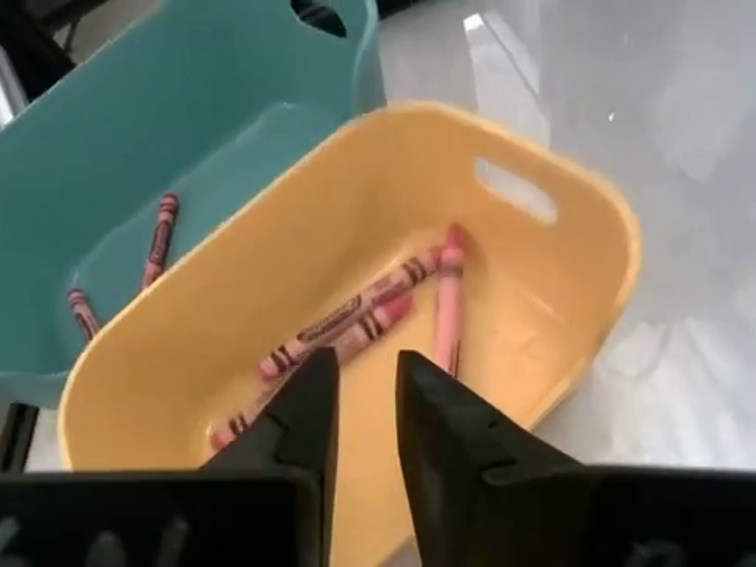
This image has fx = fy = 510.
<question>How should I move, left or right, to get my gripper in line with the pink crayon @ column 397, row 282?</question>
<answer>Right.</answer>
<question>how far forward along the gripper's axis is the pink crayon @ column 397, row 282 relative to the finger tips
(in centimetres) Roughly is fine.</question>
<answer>8 centimetres.</answer>
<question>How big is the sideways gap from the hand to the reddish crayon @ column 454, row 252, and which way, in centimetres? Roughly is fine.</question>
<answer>Right 4 centimetres.</answer>
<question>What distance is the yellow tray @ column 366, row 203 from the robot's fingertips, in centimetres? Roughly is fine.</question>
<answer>10 centimetres.</answer>
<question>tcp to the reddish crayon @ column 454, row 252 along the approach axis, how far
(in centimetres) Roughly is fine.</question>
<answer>8 centimetres.</answer>
